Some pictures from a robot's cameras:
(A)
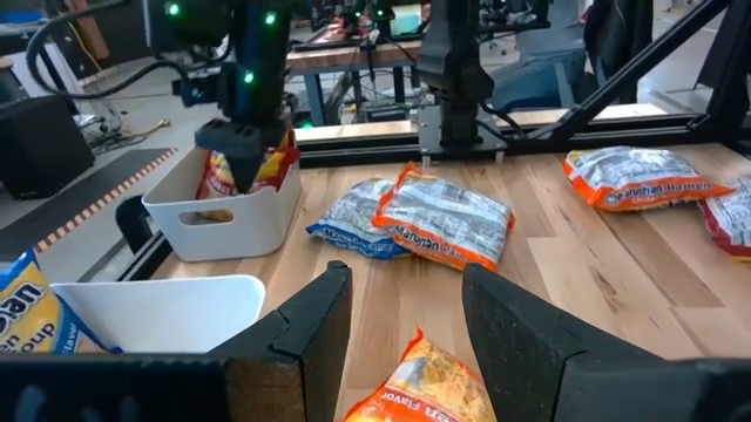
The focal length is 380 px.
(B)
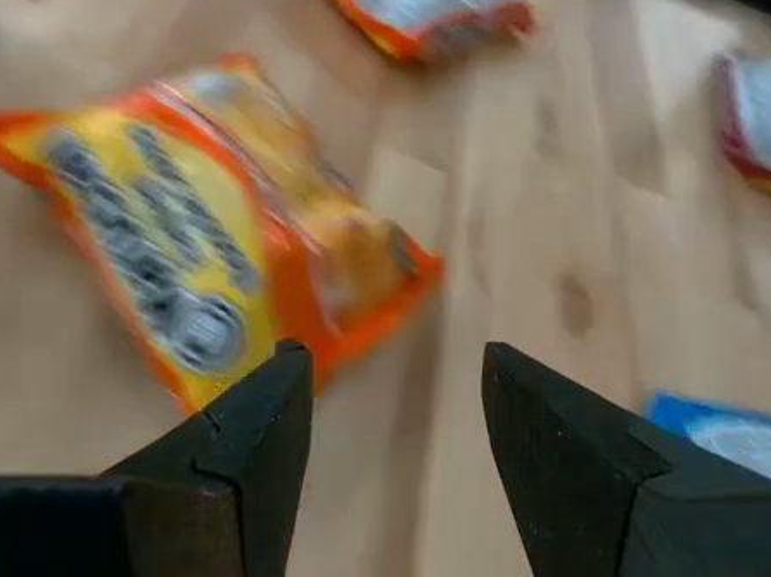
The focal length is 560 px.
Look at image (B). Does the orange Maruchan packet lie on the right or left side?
Left.
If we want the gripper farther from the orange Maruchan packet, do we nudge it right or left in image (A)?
Left.
